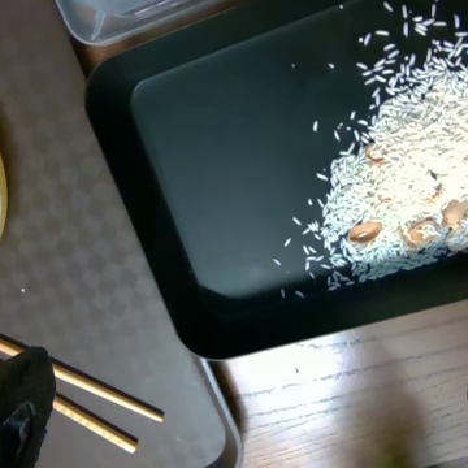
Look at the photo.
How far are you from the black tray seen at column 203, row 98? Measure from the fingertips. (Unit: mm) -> The gap from the gripper tips to the black tray is around 204 millimetres.
